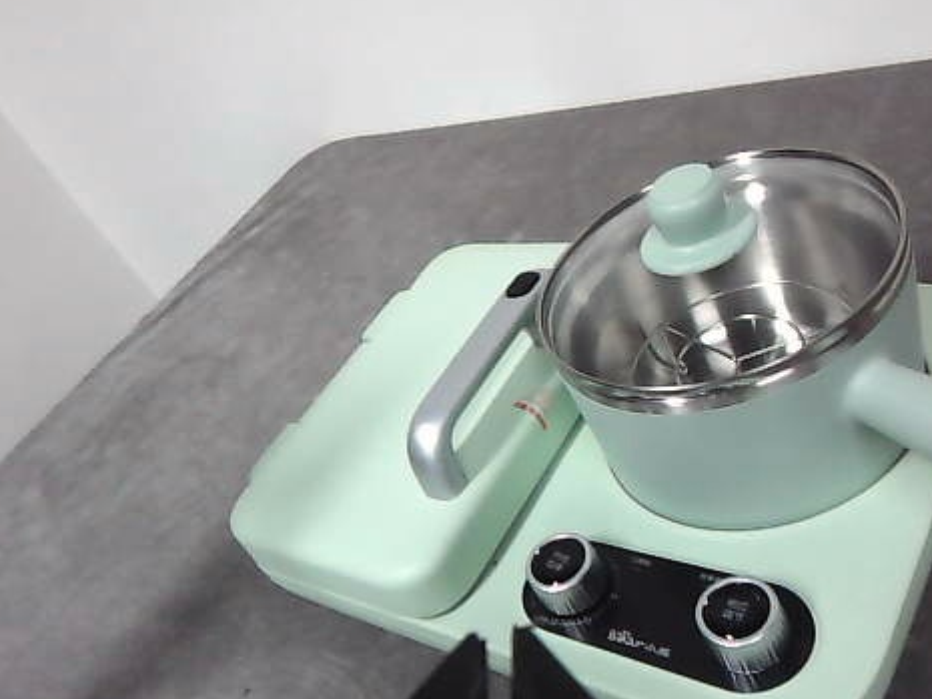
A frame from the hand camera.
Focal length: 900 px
Approach-axis distance from fingertips to the lid at <752, 263>, please.
29 centimetres
After a 18 centimetres push forward along its pointing axis, is the end effector still shy of the pot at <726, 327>?
yes
how far sideways is the lid at <752, 263> from the tool tip
right: 11 centimetres
How far do I shift left or right to line up with the pot?
right: 10 centimetres
